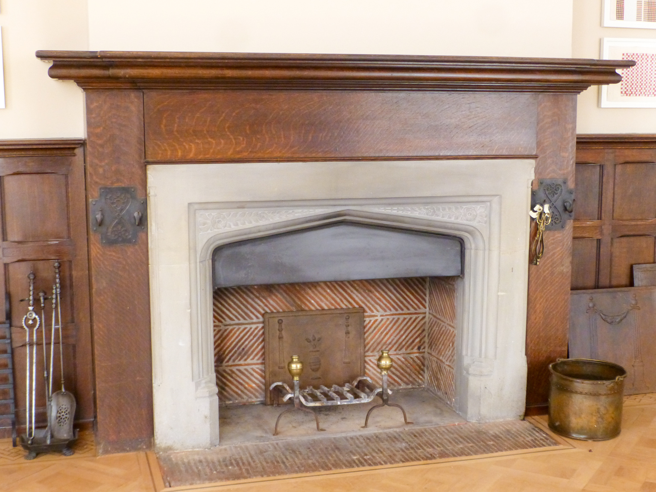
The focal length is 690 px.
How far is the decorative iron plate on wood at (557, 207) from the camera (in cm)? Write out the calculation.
Edge pixels: (552, 178), (552, 230)
Physical size ≈ 29.3 cm
Apparent size = 230 - 178 = 52 px
Distance = focal length * physical size / apparent size = 690 * 29.3 / 52 = 388.8 cm
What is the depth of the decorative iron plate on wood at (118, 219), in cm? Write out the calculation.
Edge pixels: (118, 186), (118, 244)
Physical size ≈ 28.2 cm
Apparent size = 244 - 186 = 58 px
Distance = focal length * physical size / apparent size = 690 * 28.2 / 58 = 335.5 cm
